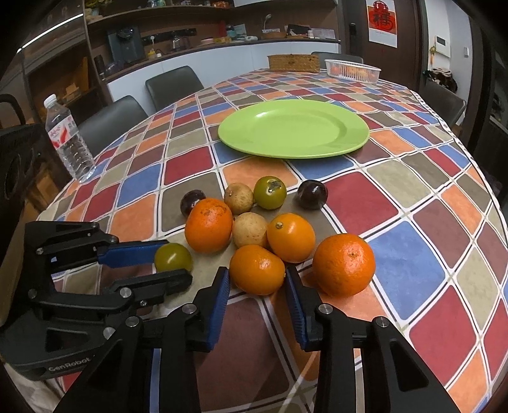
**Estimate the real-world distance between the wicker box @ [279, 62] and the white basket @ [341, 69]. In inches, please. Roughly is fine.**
13 inches

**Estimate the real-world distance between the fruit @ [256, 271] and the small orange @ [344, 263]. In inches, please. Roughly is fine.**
2 inches

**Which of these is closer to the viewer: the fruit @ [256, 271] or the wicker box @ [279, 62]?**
the fruit

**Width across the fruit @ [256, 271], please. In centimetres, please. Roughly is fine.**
3 centimetres

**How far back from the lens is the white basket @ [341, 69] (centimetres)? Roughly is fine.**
58 centimetres

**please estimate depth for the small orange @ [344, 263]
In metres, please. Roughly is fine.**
0.10 metres

